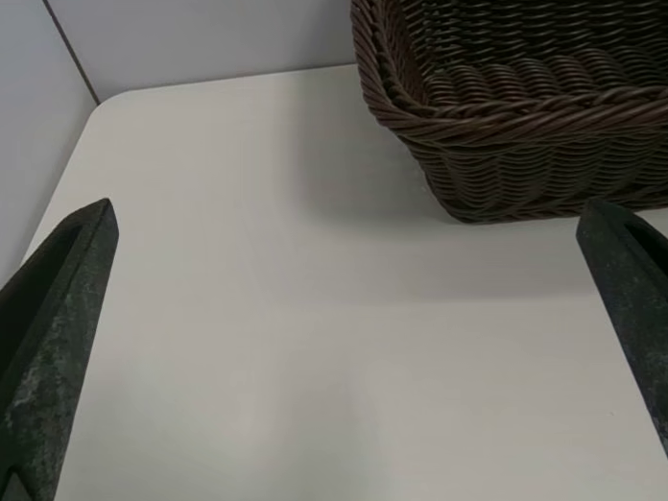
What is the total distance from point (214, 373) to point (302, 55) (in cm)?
25.4

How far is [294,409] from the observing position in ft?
0.938

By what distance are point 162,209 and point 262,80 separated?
0.449 ft

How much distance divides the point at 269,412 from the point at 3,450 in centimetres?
22.4

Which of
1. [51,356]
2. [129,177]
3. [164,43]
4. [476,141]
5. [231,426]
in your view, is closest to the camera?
[51,356]

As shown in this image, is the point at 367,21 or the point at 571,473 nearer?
the point at 571,473

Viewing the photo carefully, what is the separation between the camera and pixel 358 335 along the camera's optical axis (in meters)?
0.306

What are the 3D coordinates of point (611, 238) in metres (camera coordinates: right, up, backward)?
(0.048, 0.002, -0.110)

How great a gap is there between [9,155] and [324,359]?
0.239 m

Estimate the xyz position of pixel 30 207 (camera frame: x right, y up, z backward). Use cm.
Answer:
(-19.8, 2.8, -38.9)

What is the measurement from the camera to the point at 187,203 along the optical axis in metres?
0.383

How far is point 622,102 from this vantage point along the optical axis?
0.241 metres

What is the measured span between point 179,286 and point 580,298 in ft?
0.676

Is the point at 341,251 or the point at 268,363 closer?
the point at 268,363

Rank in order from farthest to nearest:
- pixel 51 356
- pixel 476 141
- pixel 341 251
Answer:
pixel 341 251, pixel 476 141, pixel 51 356

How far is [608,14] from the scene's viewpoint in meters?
0.393

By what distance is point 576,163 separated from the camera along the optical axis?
0.282 meters

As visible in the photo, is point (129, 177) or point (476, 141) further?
point (129, 177)

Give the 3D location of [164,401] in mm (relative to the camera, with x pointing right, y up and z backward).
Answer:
(-83, -73, -298)

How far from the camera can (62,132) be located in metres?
0.433

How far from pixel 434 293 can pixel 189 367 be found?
0.128 m

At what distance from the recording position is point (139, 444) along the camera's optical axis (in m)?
0.285

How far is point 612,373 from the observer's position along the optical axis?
276mm
